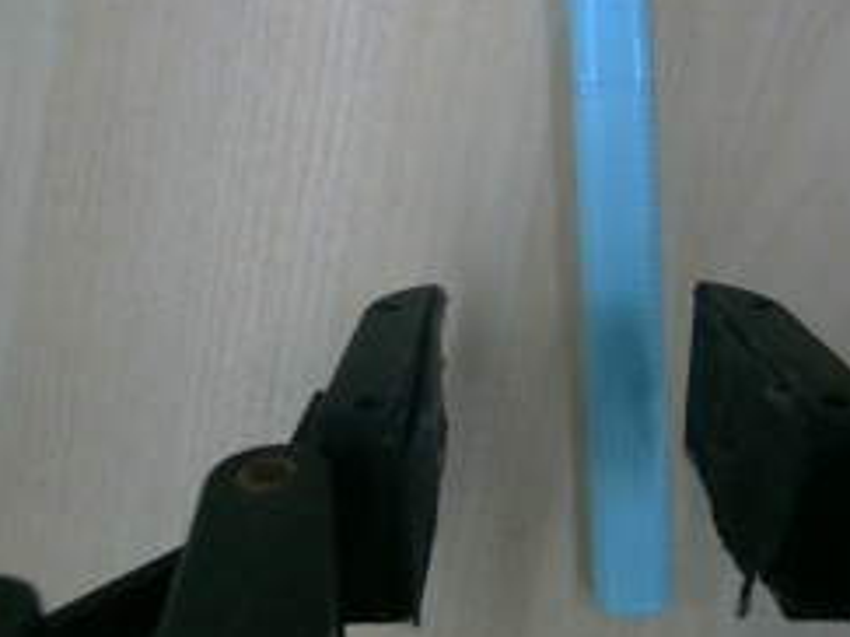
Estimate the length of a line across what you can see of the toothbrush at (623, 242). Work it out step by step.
Actual size ~ 1.1 cm
Edges: (582, 244), (656, 241)
Apparent size = sqrt((656 - 582)**2 + (244 - 241)**2) = 74 px
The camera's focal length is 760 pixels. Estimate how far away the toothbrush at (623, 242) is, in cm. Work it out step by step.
Distance from the camera = focal length * actual size / apparent size = 760 * 1.1 / 74 = 11.3 cm
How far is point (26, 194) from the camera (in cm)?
12.4
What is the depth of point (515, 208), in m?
0.124
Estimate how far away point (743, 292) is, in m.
0.094
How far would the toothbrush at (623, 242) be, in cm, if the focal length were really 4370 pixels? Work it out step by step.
Distance from the camera = focal length * actual size / apparent size = 4370 * 1.1 / 74 = 65.0 cm
